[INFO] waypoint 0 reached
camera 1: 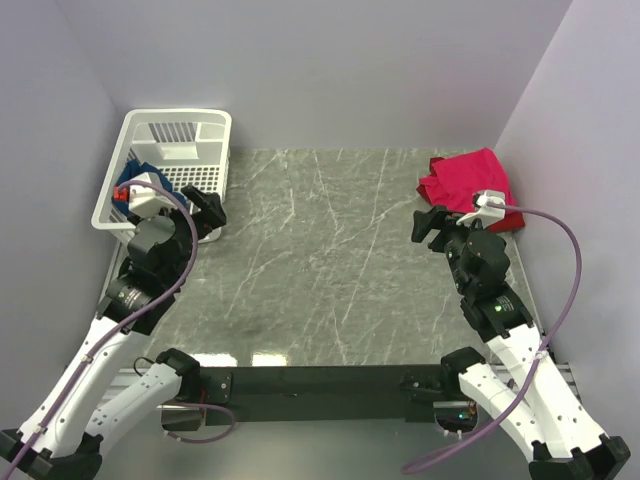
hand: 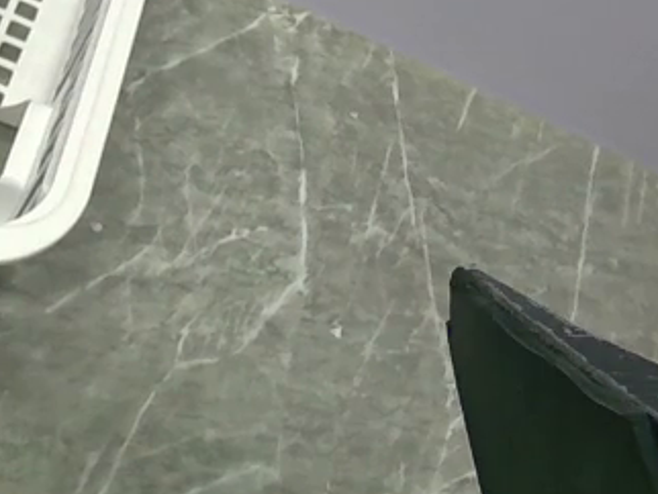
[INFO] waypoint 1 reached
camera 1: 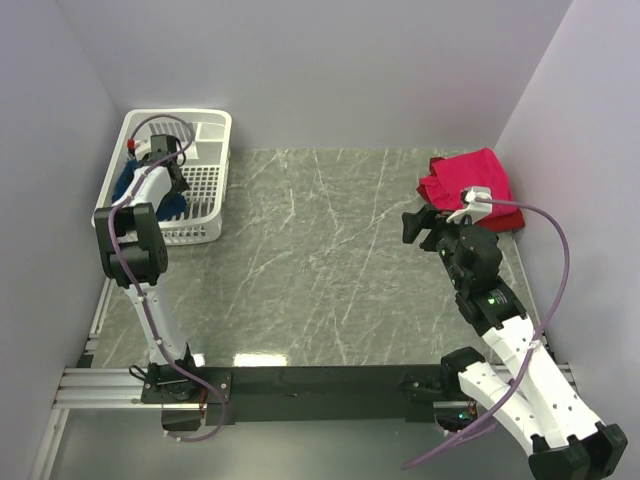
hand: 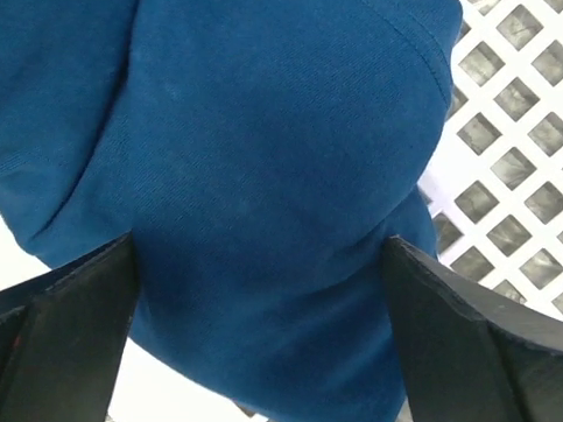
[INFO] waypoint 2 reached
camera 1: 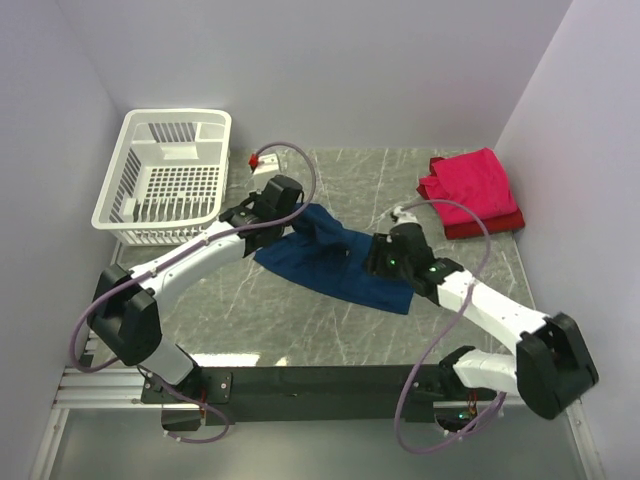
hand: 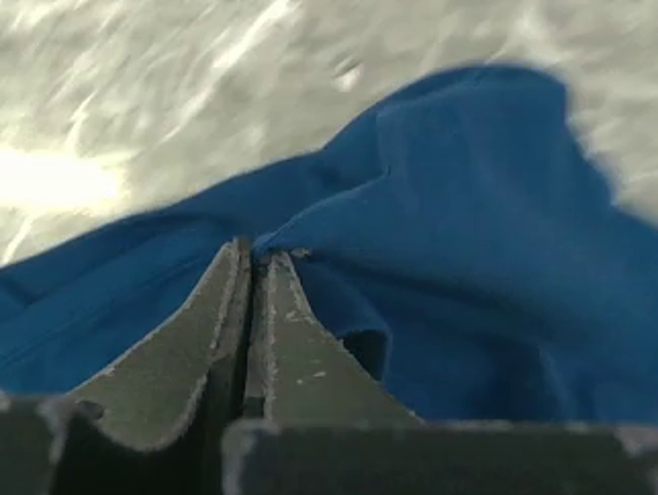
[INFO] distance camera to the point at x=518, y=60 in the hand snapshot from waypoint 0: 0.731 m
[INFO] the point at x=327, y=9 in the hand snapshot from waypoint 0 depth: 0.691 m
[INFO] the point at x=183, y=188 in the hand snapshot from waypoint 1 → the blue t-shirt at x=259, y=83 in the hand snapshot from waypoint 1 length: 0.036 m
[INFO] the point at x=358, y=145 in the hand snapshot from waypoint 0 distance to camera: 0.645 m
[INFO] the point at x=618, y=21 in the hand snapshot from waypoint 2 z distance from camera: 0.363 m
